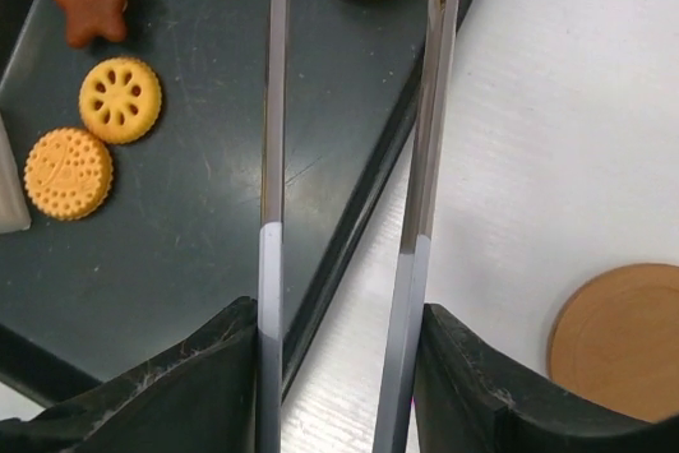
In image terms, the vertical direction the round cookie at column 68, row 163 must move to reach the black tray at column 56, row 304 is down.
The sideways direction that takes the gripper toward the round cookie is left.
In image terms, to be aligned with the gripper, the black tray at column 56, row 304 must travel to the right.
